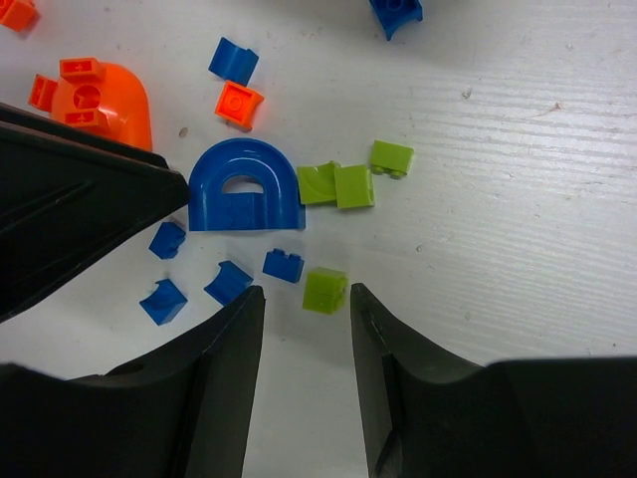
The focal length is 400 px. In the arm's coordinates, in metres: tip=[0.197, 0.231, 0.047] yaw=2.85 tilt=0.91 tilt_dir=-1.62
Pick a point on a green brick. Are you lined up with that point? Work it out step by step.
Green brick: at (324, 290)
Going straight down, the gripper lands at: (317, 288)
Error right in the image ≈ 0.003 m
Error up in the image ≈ -0.001 m
Image right, in the arm's axes = (cos(yaw), sin(yaw)) = (cos(2.85), sin(2.85)) = (-0.958, 0.287)
Image up, in the arm's axes = (-sin(yaw), cos(yaw)) = (-0.287, -0.958)
Move = error right × image right + error up × image up = 0.003 × (-0.958, 0.287) + (-0.001) × (-0.287, -0.958) = (-0.003, 0.002) m
Target = tip + move = (0.197, 0.231) + (-0.003, 0.002) = (0.194, 0.233) m
Distance to move = √((-0.003)² + 0.002²) = 0.004 m
Lined up (within 0.02 m)? 0.004 < 0.02, so yes
